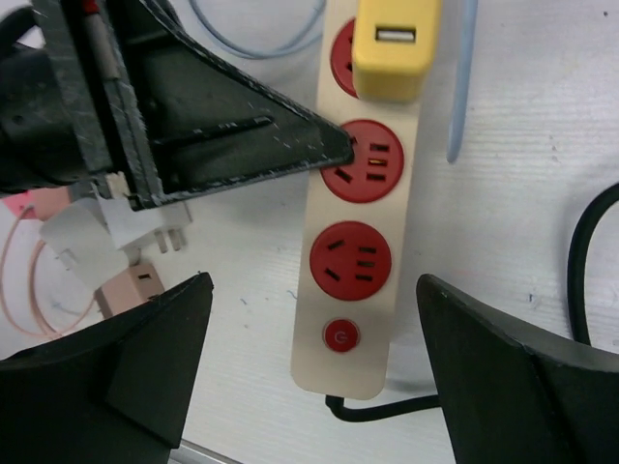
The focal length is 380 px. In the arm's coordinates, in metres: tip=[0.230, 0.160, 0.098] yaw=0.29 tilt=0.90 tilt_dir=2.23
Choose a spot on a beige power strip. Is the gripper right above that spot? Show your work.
Beige power strip: at (362, 242)
Where the gripper would land: (330, 277)
Gap right in the image ≈ 0.013 m
Gap up in the image ≈ 0.015 m
Image right, in the arm's axes = (cos(yaw), sin(yaw)) = (cos(0.29), sin(0.29)) = (0.958, 0.286)
Image up, in the arm's axes = (-sin(yaw), cos(yaw)) = (-0.286, 0.958)
Move = gap right * image right + gap up * image up = 0.013 * (0.958, 0.286) + 0.015 * (-0.286, 0.958) = (0.008, 0.018) m
Target = tip + move = (0.230, 0.160) + (0.008, 0.018) = (0.238, 0.178) m
Length of the move = sqrt(0.008^2 + 0.018^2) = 0.01970 m
Lined up (within 0.02 m)? 0.01970 < 0.02, so yes
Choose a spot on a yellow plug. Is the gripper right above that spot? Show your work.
Yellow plug: at (392, 48)
Where the gripper would land: (330, 277)
Gap right in the image ≈ 0.033 m
Gap up in the image ≈ 0.079 m
Image right, in the arm's axes = (cos(yaw), sin(yaw)) = (cos(0.29), sin(0.29)) = (0.958, 0.286)
Image up, in the arm's axes = (-sin(yaw), cos(yaw)) = (-0.286, 0.958)
Move = gap right * image right + gap up * image up = 0.033 * (0.958, 0.286) + 0.079 * (-0.286, 0.958) = (0.009, 0.085) m
Target = tip + move = (0.230, 0.160) + (0.009, 0.085) = (0.239, 0.245) m
Length of the move = sqrt(0.009^2 + 0.085^2) = 0.085 m
Lined up (within 0.02 m)? 0.085 >= 0.02, so no
